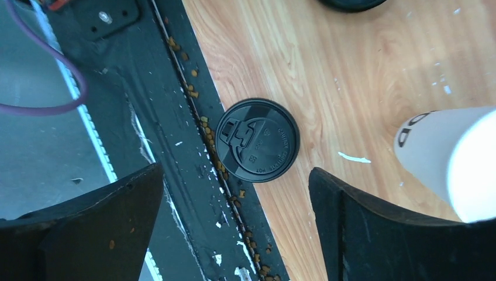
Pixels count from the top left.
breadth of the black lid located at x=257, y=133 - 8.6 cm
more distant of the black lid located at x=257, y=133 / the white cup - The black lid
